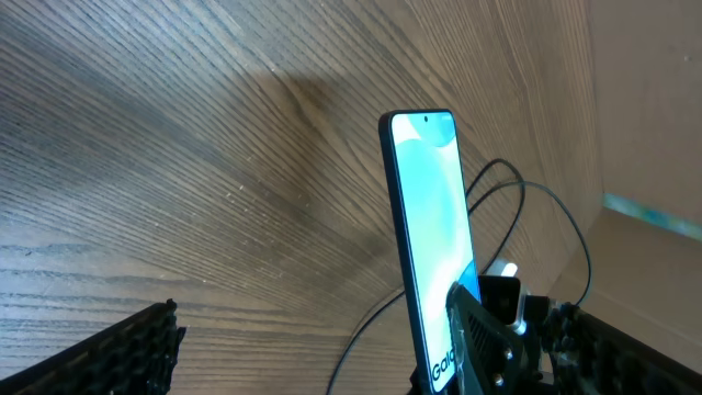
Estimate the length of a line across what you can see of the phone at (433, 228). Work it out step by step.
True size: about 14.9 cm
Edges: (414, 111), (455, 362)
Apparent size = sqrt((455 - 414)^2 + (362 - 111)^2) = 254 px
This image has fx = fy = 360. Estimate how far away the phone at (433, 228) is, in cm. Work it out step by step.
Depth = focal length * true size / apparent size = 360 * 14.9 / 254 = 21.1 cm
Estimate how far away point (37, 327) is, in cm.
21.9
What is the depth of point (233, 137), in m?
0.25
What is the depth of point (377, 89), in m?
0.31
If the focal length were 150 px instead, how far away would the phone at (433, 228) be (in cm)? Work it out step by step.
Depth = focal length * true size / apparent size = 150 * 14.9 / 254 = 8.8 cm
